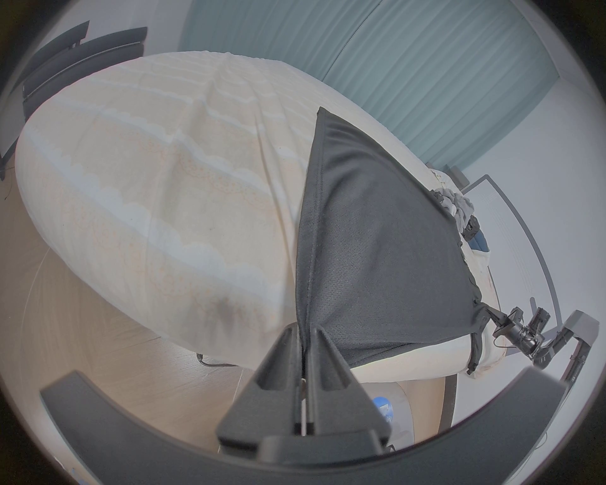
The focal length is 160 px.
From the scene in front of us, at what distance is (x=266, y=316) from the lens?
0.305 feet

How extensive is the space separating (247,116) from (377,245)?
0.718ft

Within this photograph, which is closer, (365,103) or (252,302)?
(252,302)

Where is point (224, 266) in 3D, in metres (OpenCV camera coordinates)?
(-0.045, 0.014, 0.091)

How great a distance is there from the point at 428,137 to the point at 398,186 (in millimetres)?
1685

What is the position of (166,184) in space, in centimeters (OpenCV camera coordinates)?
(-9.3, -4.0, 8.9)

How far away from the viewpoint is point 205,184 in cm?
10.5

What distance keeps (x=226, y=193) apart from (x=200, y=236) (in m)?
0.039

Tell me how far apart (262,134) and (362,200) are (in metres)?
0.137

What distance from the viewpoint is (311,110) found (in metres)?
0.302

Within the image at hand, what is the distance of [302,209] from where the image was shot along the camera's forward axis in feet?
0.446

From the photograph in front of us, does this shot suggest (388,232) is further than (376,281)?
Yes

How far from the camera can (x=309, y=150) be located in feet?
0.648

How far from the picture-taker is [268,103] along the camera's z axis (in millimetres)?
218

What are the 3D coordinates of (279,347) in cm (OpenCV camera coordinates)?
(-1.0, 4.8, 6.7)

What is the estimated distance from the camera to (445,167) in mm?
1388

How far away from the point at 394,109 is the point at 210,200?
1768 mm

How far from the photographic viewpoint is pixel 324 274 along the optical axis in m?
0.116

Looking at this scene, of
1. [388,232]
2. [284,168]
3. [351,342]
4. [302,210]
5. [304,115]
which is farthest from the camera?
[304,115]

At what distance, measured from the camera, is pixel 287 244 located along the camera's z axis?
119 millimetres

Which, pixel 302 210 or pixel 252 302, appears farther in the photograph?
pixel 302 210

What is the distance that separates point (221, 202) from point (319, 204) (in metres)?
0.082

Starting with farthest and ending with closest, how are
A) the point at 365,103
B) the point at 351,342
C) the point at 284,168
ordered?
1. the point at 365,103
2. the point at 284,168
3. the point at 351,342
